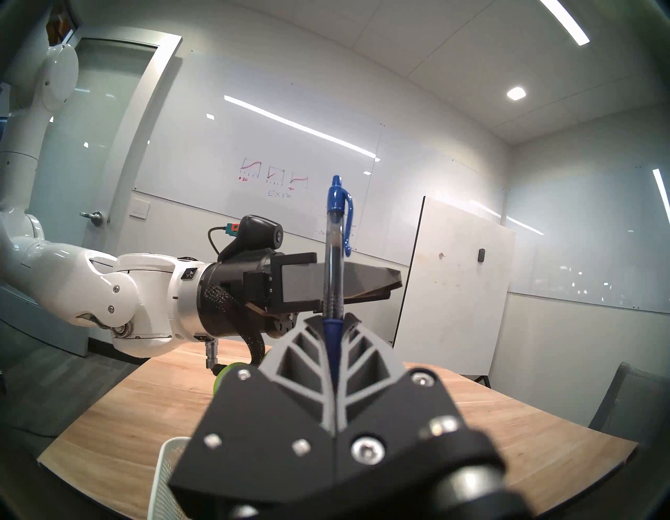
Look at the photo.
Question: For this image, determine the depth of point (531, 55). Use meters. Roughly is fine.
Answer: Around 1.6 m.

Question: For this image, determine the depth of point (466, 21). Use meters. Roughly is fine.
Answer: Around 1.5 m.

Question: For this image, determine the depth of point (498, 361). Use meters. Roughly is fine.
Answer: Around 2.4 m.

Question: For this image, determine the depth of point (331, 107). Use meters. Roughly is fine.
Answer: Around 2.1 m.

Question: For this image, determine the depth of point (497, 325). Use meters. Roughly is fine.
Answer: Around 2.3 m.

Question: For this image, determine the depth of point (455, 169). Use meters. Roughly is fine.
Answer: Around 2.5 m.

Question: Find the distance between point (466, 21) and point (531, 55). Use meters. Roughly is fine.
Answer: It comes to 0.6 m.

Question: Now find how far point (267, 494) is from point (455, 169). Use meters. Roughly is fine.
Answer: My estimate is 3.0 m.

